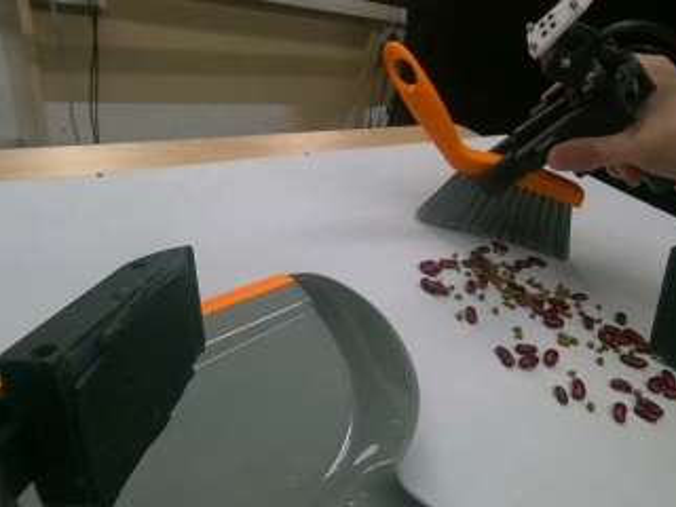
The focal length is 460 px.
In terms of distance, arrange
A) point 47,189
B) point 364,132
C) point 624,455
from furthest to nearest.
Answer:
point 364,132 → point 47,189 → point 624,455

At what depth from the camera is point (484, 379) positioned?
0.861 feet

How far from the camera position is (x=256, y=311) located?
0.902 ft

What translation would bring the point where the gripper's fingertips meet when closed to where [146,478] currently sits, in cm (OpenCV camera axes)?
(-9.4, 8.6, 7.5)

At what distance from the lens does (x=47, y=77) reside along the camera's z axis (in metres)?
1.335

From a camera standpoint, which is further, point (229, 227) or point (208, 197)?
point (208, 197)

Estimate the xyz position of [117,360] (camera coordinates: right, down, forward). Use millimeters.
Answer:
(-31, 15, 67)

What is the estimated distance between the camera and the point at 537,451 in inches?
8.89

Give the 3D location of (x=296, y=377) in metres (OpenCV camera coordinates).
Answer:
(-0.021, 0.064, 0.241)

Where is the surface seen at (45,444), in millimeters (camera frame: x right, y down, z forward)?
(-36, 24, 60)

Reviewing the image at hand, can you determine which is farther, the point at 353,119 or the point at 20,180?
the point at 353,119

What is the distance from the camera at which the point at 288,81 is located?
5.672ft

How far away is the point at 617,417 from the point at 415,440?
0.128 m

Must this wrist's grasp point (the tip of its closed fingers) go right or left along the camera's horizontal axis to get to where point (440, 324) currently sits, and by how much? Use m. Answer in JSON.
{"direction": "right", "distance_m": 0.048}

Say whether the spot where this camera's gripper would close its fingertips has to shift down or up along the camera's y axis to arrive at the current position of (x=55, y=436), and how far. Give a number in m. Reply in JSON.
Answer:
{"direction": "down", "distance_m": 0.021}

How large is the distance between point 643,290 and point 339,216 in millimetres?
279

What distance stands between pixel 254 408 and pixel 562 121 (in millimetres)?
275

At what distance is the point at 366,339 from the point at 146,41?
1.460 metres

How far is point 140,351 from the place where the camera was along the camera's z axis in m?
0.072

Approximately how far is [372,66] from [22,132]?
130.1cm

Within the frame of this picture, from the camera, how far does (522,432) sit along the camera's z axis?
235mm

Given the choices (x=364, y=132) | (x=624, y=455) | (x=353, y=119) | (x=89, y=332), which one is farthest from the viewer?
(x=353, y=119)

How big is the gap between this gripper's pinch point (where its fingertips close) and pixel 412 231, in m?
0.292

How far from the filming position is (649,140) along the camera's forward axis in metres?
0.290

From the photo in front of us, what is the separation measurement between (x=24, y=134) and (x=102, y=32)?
1.826 feet

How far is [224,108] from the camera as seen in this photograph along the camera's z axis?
1.653 metres
